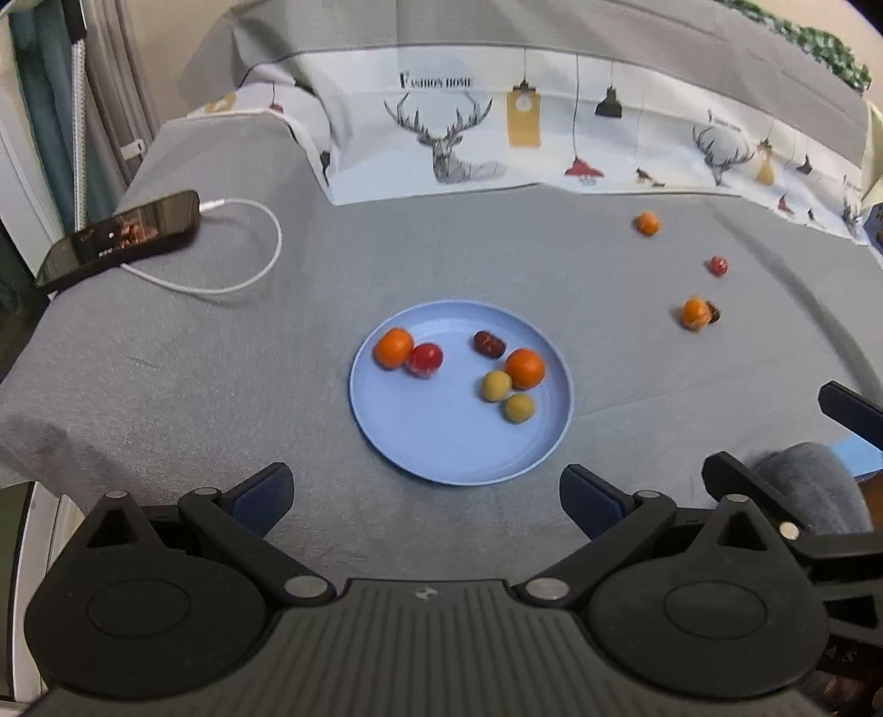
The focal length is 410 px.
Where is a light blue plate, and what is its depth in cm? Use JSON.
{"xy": [441, 447], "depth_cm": 33.9}
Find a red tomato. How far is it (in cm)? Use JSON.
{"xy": [424, 359], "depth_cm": 36.7}
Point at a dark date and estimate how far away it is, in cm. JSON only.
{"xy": [489, 343], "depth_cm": 39.2}
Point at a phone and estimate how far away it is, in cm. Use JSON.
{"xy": [118, 236], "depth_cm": 25.1}
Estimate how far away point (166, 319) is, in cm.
24.2
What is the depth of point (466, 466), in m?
0.328
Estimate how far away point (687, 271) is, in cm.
50.1
